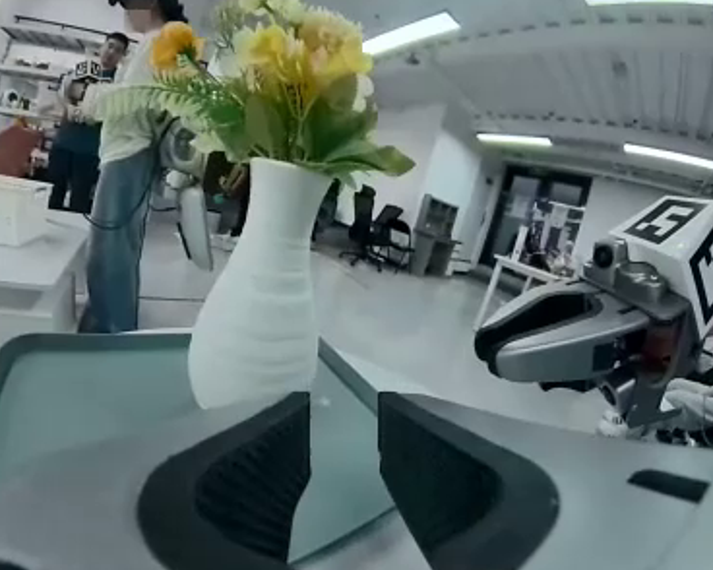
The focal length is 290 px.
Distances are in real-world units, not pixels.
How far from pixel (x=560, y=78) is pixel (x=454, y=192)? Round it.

8ft

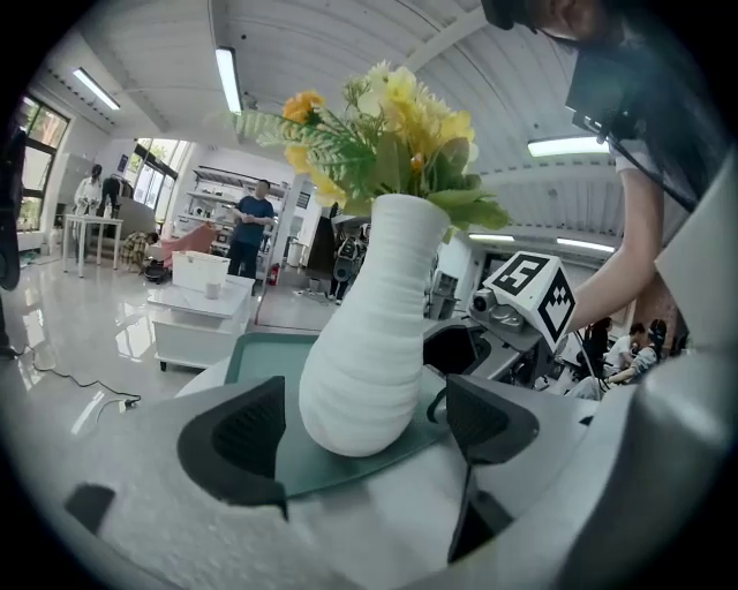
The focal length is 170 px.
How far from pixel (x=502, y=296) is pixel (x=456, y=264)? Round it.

17ft

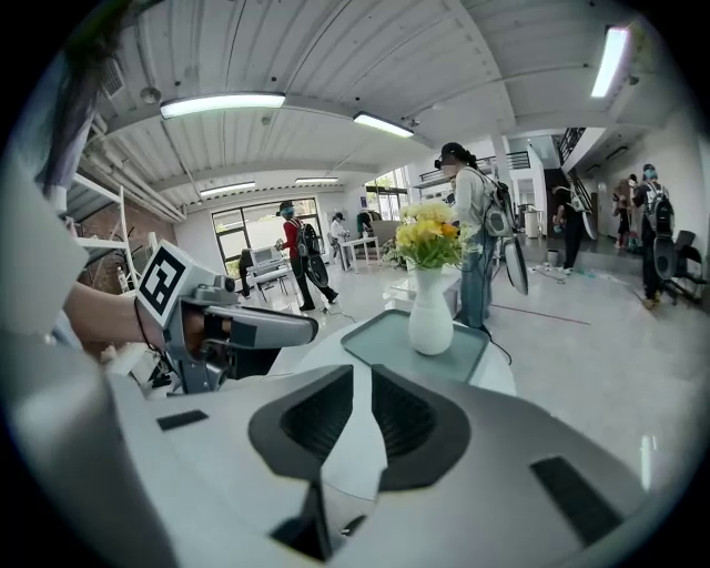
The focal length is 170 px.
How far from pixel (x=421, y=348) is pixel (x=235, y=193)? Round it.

18ft

